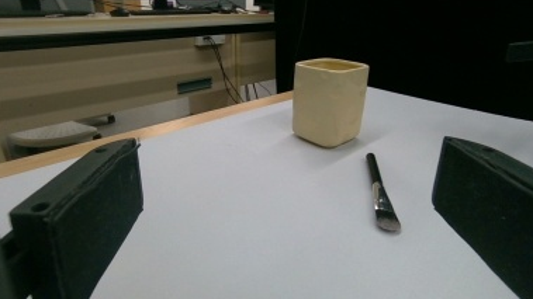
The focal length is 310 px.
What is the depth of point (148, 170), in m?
0.37
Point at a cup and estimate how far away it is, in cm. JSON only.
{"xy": [331, 77], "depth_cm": 38.1}
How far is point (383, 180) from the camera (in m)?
0.35
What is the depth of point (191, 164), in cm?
38.2
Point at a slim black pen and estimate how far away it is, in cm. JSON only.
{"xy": [388, 222], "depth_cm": 27.1}
